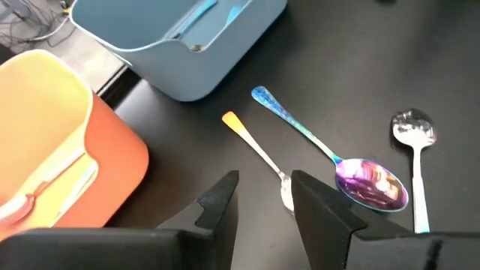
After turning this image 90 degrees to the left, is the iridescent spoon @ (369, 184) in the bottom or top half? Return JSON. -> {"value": "top"}
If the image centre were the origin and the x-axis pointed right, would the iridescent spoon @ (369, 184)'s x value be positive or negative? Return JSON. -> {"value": "positive"}
